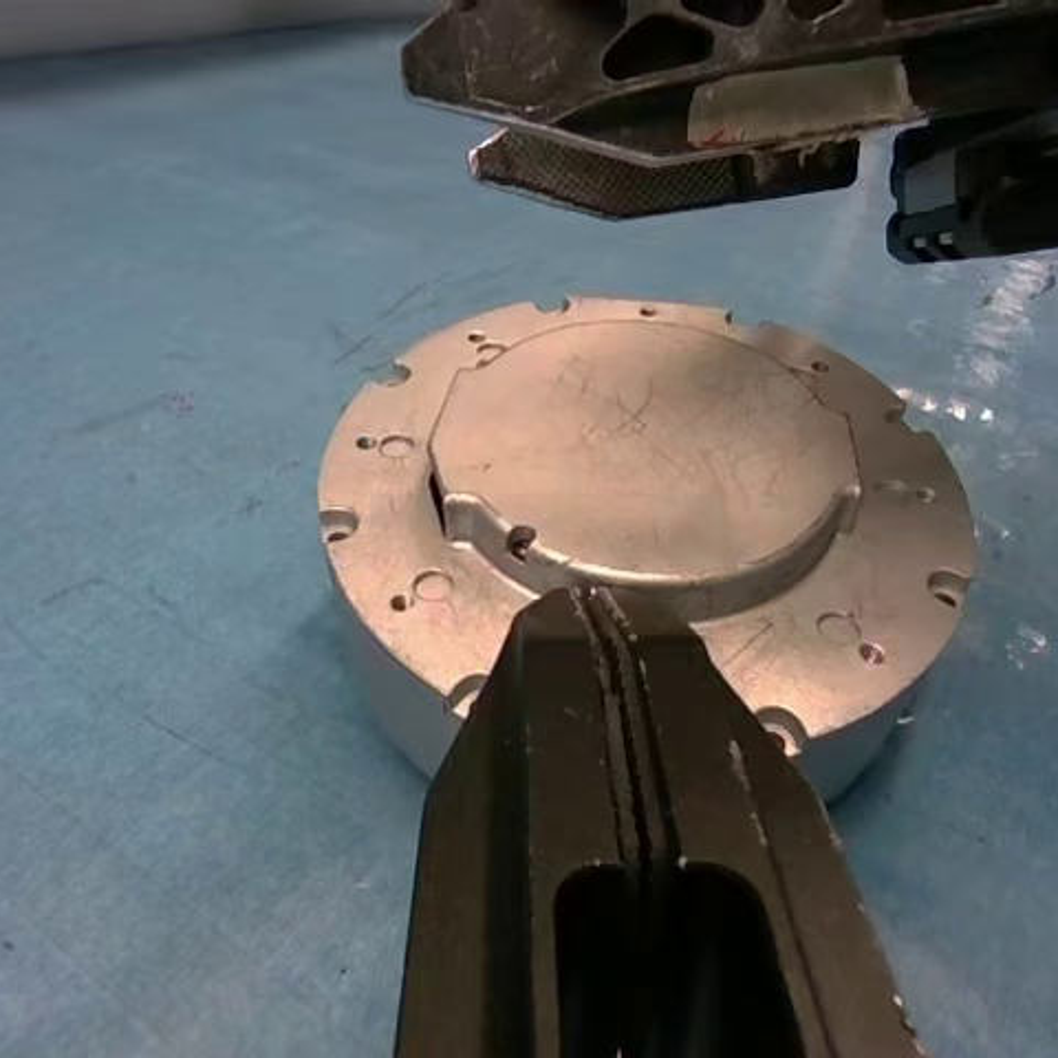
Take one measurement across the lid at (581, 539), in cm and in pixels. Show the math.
Physical span ≈ 9.2 cm
Edge pixels: (320, 524), (976, 564)
Apparent span = √((976 - 320)² + (564 - 524)²) = 657 px
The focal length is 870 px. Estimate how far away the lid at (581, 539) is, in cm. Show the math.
Depth = focal length × physical span / apparent span = 870 × 9.2 / 657 = 12.2 cm
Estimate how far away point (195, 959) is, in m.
0.11
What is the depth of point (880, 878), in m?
0.12
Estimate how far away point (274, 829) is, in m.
0.12
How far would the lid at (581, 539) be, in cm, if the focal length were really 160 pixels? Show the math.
Depth = focal length × physical span / apparent span = 160 × 9.2 / 657 = 2.2 cm
